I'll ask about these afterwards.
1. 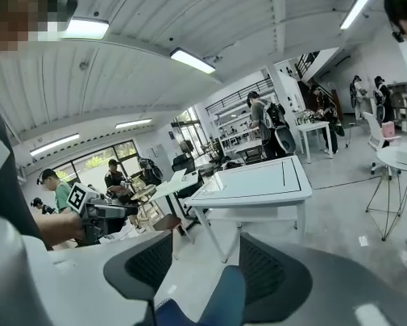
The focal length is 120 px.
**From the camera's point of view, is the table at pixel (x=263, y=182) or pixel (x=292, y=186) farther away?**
Between pixel (x=292, y=186) and the table at pixel (x=263, y=182), the one lying at greater depth is the table at pixel (x=263, y=182).

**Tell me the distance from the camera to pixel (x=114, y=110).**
The depth at pixel (x=114, y=110) is 2583 mm.

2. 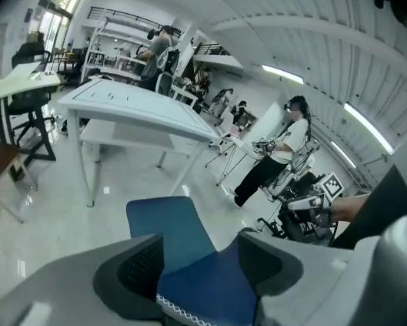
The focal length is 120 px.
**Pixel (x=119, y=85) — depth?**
Pixel (x=119, y=85) lies at roughly 619 mm from the camera.

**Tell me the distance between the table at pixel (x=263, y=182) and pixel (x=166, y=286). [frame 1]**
The real-world distance between the table at pixel (x=263, y=182) and pixel (x=166, y=286) is approximately 1409 mm.

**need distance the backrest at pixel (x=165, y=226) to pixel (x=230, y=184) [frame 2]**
The straight-line distance between the backrest at pixel (x=165, y=226) and pixel (x=230, y=184) is 1594 mm.

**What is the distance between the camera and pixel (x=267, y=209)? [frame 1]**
Measured from the camera, pixel (x=267, y=209) is 720 mm away.

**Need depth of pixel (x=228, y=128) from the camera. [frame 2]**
The z-distance from the camera to pixel (x=228, y=128) is 2367 mm.

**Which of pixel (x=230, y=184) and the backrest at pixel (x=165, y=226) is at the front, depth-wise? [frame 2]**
Between pixel (x=230, y=184) and the backrest at pixel (x=165, y=226), the one more in the foreground is the backrest at pixel (x=165, y=226).

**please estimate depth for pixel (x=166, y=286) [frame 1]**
Relative to the camera, pixel (x=166, y=286) sits at a depth of 890 mm.

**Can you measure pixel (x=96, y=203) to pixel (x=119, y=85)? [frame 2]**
The straight-line distance between pixel (x=96, y=203) and pixel (x=119, y=85) is 883 mm.

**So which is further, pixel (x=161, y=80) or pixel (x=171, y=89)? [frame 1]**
In terms of distance to the camera, between pixel (x=161, y=80) and pixel (x=171, y=89) the larger belongs to pixel (x=171, y=89).

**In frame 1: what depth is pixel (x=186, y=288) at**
The depth at pixel (x=186, y=288) is 815 mm.

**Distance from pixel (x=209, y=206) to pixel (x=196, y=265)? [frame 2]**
Straight-line distance, pixel (x=196, y=265) to pixel (x=209, y=206): 935 mm.

